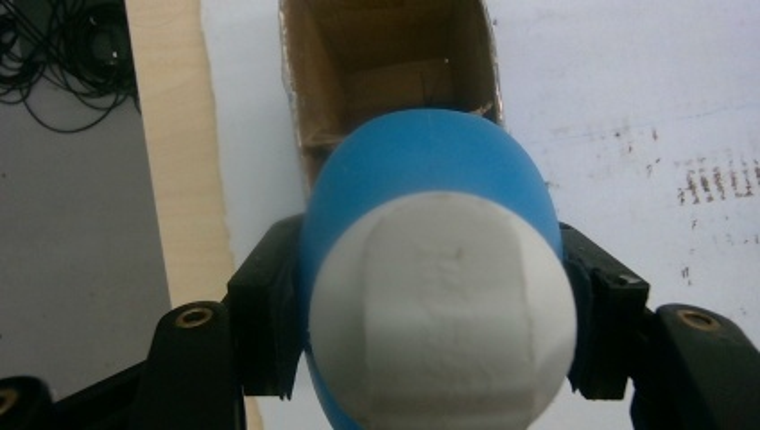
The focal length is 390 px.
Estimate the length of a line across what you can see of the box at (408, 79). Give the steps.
Actual span ≈ 10.5 cm
Endpoints: (291, 91), (496, 71)
Apparent span = sqrt((496 - 291)^2 + (91 - 71)^2) = 206 px
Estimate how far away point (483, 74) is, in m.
0.200
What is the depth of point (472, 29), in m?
0.205
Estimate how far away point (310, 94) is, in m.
0.227
